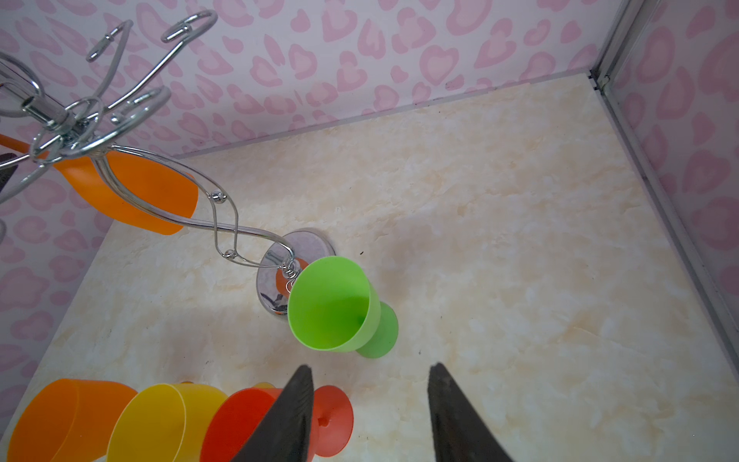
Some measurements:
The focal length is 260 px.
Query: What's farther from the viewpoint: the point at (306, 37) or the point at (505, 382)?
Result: The farther one is the point at (306, 37).
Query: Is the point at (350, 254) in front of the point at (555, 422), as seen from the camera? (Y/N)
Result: N
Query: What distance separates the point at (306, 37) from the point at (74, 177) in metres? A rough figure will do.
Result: Somewhere around 0.41 m.
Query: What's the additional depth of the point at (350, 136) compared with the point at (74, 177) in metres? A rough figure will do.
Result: by 0.31 m
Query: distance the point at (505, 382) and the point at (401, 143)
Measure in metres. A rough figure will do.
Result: 0.41 m
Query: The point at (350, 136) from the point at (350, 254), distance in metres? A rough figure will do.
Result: Approximately 0.26 m.
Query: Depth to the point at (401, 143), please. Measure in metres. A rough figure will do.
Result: Approximately 0.52 m.
